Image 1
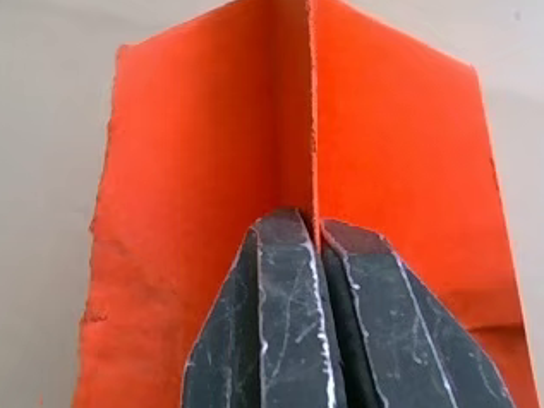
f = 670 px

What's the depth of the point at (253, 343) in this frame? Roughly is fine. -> 3 inches
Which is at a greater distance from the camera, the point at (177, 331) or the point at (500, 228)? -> the point at (500, 228)
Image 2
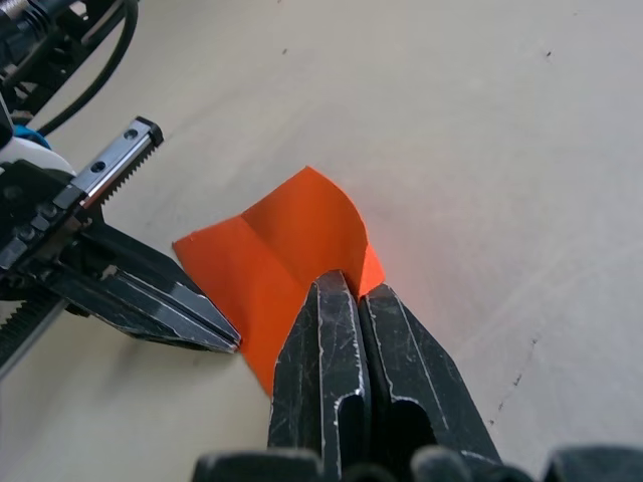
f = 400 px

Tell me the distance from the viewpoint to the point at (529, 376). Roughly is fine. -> 4 inches
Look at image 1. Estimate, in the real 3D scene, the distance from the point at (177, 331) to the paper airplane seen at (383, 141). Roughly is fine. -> 2 inches
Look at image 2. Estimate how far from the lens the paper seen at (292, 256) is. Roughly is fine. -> 6 inches
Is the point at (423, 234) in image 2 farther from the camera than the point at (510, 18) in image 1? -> no
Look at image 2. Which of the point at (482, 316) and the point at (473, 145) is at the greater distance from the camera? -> the point at (473, 145)
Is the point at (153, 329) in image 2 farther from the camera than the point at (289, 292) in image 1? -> yes
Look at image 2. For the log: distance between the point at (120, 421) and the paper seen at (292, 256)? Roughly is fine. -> 4 inches
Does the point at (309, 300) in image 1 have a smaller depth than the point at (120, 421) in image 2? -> yes
